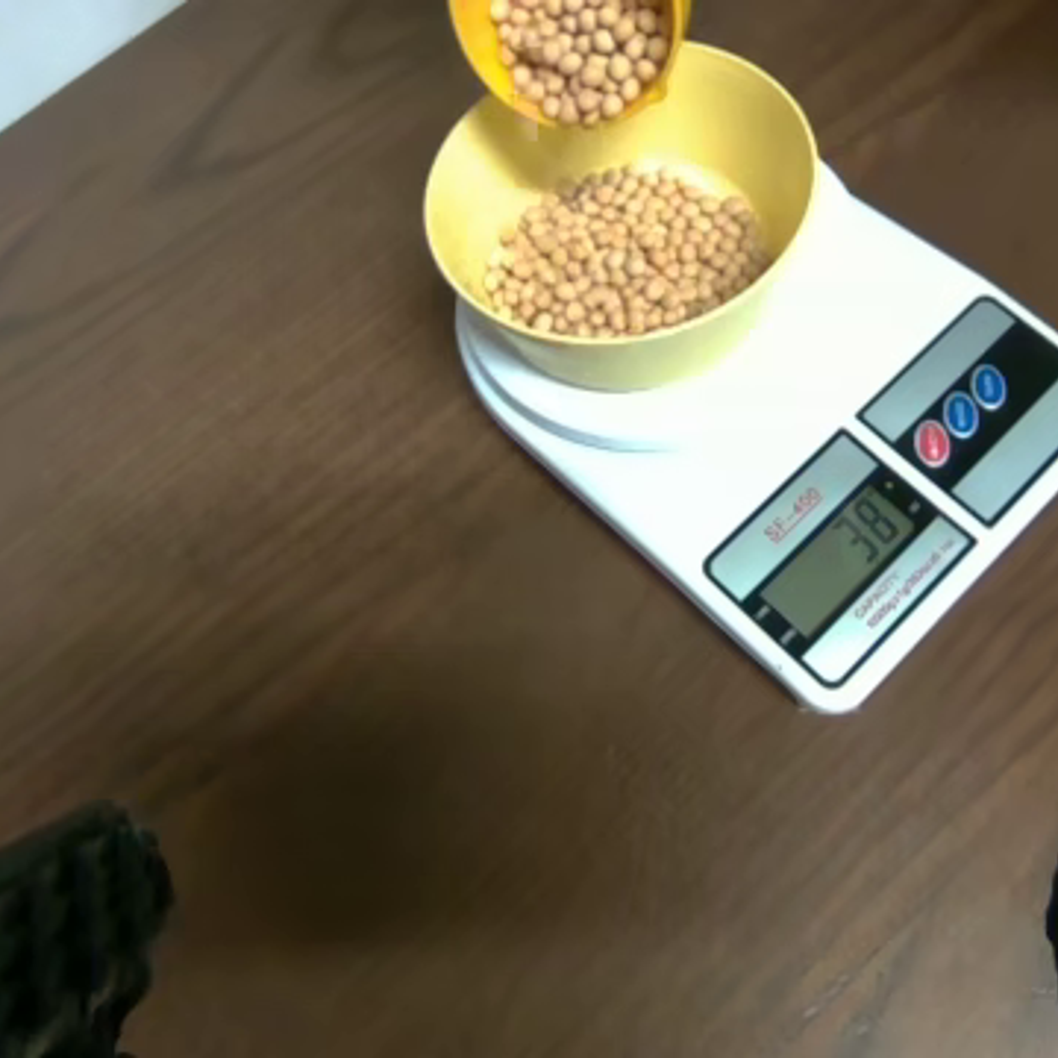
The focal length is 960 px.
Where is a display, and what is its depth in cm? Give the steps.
Pixel: (865, 533)
Endpoints: (784, 615), (894, 505)
Size in pixels = √((894 - 784)² + (615 - 505)²) = 156 px
Physical size ≈ 5.0 cm
Distance = focal length · physical size / size in pixels = 960 · 5.0 / 156 = 30.8 cm
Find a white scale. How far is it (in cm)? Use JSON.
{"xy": [821, 480], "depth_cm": 30.3}
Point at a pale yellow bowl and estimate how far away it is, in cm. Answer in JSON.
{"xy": [730, 130], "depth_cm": 31.4}
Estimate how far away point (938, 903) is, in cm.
26.4
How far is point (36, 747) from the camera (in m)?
0.315
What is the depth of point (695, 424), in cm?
30.8
